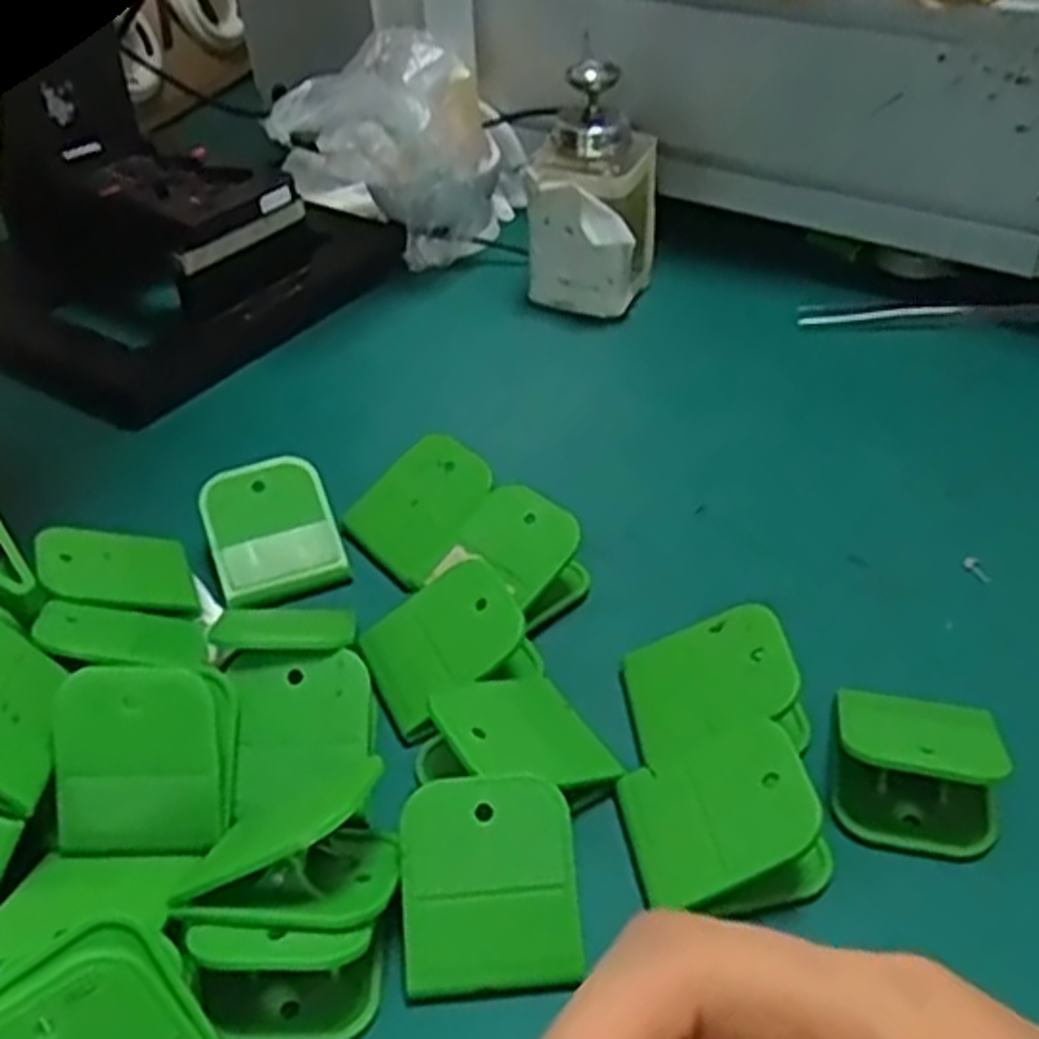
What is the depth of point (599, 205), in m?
0.52
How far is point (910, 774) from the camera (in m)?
0.31
